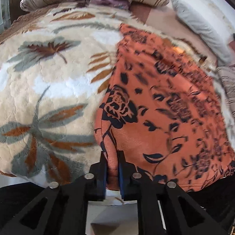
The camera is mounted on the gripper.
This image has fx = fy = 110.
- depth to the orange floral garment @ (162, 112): 182mm
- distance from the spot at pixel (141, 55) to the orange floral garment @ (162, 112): 143mm
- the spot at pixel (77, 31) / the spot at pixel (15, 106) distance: 253mm
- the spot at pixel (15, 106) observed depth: 111mm
